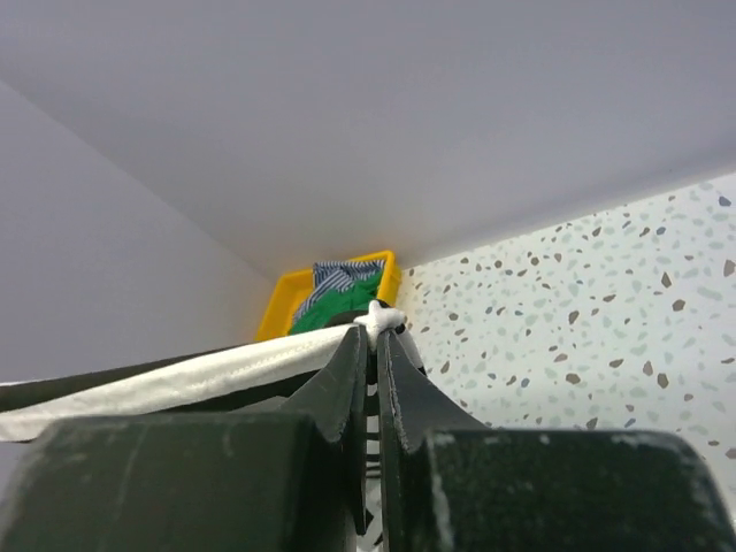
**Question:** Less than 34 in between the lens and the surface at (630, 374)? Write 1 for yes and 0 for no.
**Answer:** 1

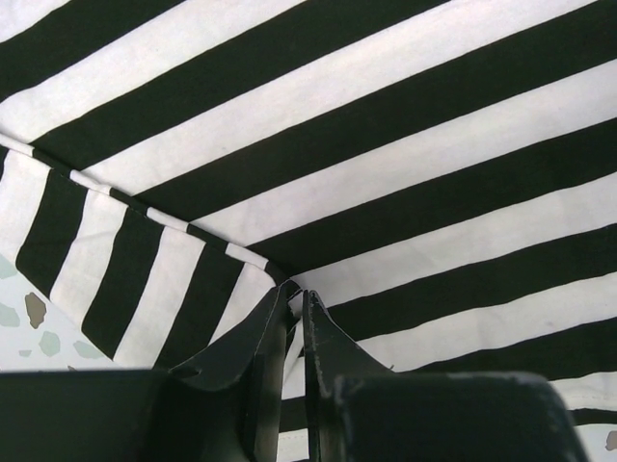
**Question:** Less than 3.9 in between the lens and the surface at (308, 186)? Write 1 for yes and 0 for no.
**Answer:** 0

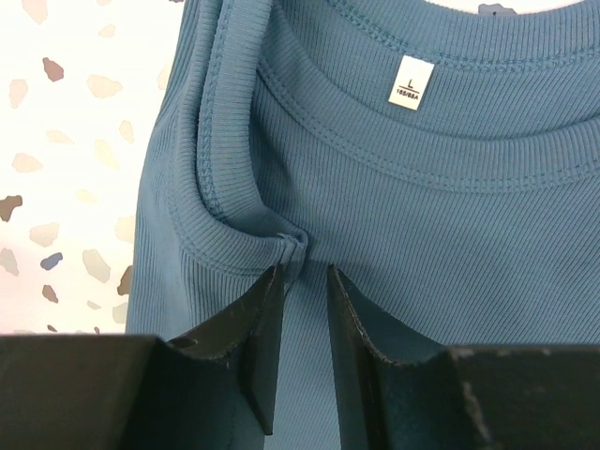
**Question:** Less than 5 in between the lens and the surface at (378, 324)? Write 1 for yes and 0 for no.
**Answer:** 1

